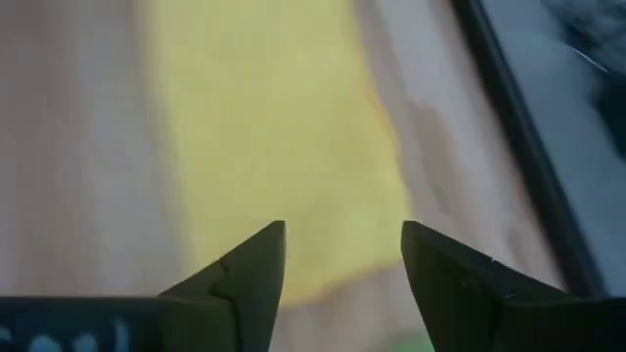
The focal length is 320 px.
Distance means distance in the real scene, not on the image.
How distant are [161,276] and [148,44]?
13.4 cm

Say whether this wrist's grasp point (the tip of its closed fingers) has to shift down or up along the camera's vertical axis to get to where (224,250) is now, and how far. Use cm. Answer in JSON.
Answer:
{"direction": "down", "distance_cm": 2.0}

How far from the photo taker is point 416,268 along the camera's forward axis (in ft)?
0.305

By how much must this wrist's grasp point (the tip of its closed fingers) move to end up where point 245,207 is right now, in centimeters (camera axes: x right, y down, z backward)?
(-5.0, -0.2, -7.3)

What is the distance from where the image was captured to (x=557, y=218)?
26.4 cm

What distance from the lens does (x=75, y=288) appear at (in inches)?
5.61

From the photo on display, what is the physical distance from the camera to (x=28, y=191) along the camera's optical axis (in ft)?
0.480

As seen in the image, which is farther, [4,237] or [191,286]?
[4,237]

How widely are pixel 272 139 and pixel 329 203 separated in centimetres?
5.4

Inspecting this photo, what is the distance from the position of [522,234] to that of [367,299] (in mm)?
159

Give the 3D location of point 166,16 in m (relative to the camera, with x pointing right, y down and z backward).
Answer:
(-0.093, -0.102, -0.198)

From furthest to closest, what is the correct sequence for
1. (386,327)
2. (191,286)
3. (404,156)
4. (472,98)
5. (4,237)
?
1. (472,98)
2. (404,156)
3. (386,327)
4. (4,237)
5. (191,286)

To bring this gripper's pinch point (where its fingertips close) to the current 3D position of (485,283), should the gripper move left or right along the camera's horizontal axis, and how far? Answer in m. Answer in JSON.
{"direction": "right", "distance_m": 0.024}

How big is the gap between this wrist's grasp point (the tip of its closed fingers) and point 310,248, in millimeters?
85

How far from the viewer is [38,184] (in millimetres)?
149

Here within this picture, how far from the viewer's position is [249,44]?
215 mm

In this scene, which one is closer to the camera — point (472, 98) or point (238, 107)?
point (238, 107)

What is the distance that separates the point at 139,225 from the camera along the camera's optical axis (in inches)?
6.28

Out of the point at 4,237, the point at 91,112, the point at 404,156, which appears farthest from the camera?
the point at 404,156

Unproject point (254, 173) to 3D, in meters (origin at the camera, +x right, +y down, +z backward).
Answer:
(-0.036, -0.003, -0.190)

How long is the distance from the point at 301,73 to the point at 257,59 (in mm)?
32

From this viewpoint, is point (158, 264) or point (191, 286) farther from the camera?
point (158, 264)

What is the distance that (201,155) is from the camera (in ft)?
0.594

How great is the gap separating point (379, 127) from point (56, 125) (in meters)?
0.195

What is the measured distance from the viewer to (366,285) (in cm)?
19.6

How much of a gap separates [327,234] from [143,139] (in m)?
0.118

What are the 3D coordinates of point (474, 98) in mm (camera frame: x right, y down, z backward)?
(146, -73, -288)
